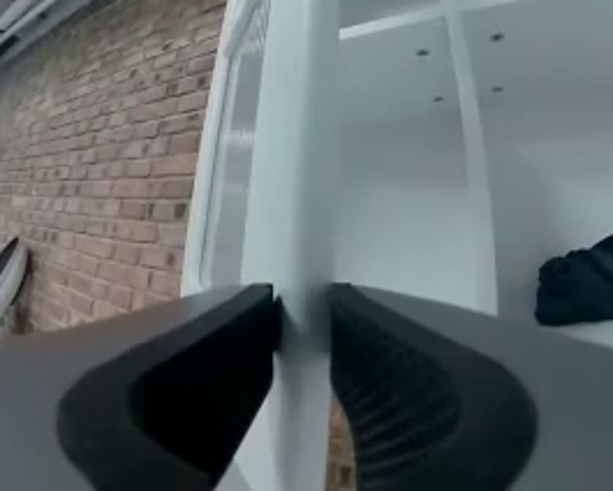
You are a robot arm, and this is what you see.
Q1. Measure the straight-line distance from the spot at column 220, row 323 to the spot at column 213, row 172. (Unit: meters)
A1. 0.288 m

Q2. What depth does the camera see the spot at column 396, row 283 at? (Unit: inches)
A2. 20.3 in

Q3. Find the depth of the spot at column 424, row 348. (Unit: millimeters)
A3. 79 mm

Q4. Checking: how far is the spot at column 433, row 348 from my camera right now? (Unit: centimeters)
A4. 7.8 cm

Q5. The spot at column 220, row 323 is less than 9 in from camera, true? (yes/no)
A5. yes

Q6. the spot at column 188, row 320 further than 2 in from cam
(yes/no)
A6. yes

